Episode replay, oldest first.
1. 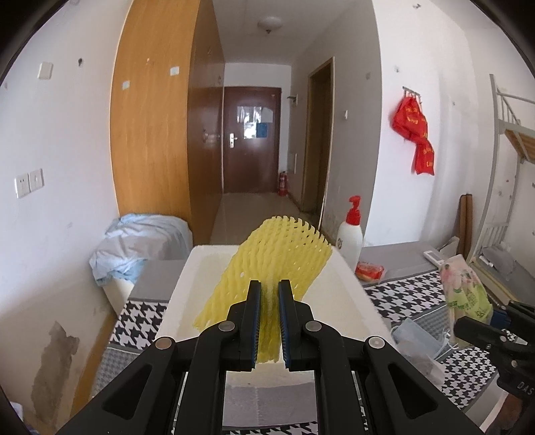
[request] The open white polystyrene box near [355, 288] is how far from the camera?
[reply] About 183 mm.
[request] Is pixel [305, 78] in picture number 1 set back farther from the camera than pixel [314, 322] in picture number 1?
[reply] Yep.
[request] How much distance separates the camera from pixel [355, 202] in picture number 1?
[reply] About 348 mm.
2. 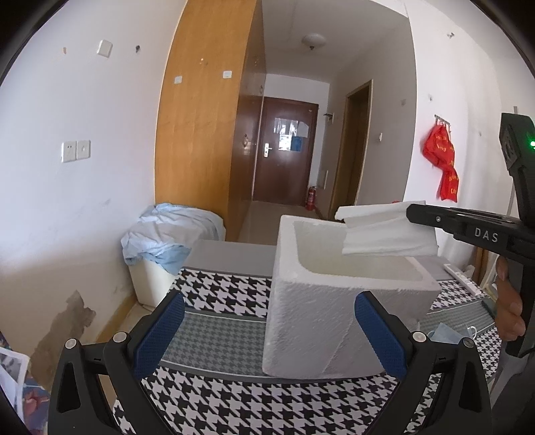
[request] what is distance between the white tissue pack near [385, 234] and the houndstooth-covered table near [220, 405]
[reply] About 272 mm.
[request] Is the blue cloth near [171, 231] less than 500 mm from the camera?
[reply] Nope.
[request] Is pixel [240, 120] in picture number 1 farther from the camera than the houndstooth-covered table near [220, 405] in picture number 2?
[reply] Yep.
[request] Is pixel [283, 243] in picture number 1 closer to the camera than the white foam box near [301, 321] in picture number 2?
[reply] Yep.
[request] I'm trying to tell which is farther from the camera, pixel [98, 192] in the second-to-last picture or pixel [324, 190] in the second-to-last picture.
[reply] Pixel [324, 190] in the second-to-last picture.
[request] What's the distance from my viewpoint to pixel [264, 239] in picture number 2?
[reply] About 2416 mm.
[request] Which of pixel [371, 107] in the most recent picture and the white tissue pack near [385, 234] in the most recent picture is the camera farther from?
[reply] Pixel [371, 107] in the most recent picture.
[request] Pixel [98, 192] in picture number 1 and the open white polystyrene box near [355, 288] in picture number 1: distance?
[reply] About 1424 mm.
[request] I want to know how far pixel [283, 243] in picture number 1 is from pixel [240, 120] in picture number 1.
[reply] About 3759 mm.
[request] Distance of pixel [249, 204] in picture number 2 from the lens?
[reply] About 3168 mm.
